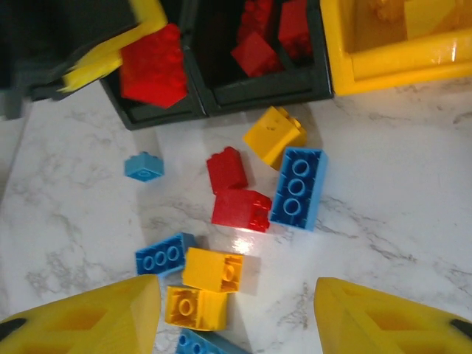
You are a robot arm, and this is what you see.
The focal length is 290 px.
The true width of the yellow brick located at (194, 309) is 32 mm.
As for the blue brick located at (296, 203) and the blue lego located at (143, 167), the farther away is the blue lego.
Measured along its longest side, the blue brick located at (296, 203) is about 63 mm.
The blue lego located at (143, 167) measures 42 mm across.
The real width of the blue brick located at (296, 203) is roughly 34 mm.
